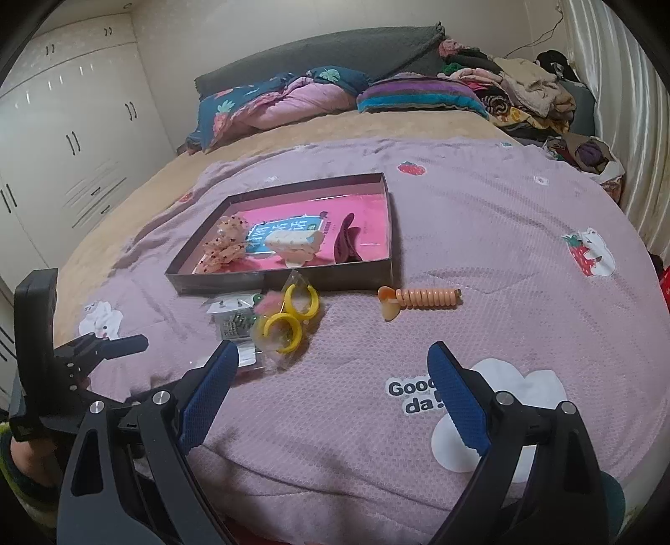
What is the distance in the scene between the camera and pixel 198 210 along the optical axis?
0.50 m

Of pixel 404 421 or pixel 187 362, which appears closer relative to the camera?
pixel 404 421

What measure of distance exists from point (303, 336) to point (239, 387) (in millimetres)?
81

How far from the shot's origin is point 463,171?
0.42 metres

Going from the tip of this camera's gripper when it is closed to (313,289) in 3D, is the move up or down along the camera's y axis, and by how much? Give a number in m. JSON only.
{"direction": "up", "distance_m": 0.023}

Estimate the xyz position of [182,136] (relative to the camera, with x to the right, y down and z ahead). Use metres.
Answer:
(-1.677, -1.539, 2.195)

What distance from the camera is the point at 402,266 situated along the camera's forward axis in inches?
11.16

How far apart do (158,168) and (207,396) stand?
9.893 ft

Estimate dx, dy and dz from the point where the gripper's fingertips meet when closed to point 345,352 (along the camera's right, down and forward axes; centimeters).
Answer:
(1.0, 3.3, 9.5)

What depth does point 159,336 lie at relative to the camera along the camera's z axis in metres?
0.28

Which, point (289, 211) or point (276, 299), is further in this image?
point (289, 211)

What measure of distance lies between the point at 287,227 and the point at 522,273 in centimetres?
33.1

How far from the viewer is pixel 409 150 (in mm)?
542

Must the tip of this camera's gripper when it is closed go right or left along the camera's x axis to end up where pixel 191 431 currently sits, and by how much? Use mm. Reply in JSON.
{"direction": "left", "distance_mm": 48}

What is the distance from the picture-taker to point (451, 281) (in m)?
0.25

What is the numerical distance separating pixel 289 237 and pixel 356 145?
1.491ft

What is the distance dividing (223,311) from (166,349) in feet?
0.32

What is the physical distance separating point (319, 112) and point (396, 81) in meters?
0.44

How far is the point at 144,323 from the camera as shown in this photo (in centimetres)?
29.8

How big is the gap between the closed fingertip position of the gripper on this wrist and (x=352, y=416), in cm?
9.3

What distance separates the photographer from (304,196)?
0.45 m

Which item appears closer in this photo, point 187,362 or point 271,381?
point 271,381

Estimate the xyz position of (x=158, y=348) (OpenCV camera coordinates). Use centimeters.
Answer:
(-22.1, 9.3, 26.2)

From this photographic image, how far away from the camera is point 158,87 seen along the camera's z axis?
5.654 feet

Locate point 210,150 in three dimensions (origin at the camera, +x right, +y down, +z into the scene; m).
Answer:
(-0.703, -0.715, 1.234)

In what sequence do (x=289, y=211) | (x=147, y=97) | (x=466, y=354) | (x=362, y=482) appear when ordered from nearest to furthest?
(x=362, y=482) < (x=466, y=354) < (x=289, y=211) < (x=147, y=97)

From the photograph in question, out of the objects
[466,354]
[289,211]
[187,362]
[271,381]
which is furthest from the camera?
[289,211]
